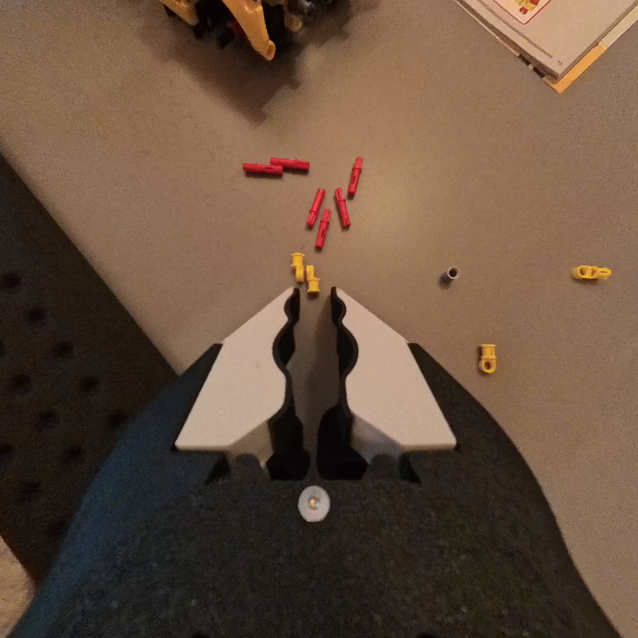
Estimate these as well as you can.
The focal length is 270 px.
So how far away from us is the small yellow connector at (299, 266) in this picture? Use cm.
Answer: The depth is 15.4cm.
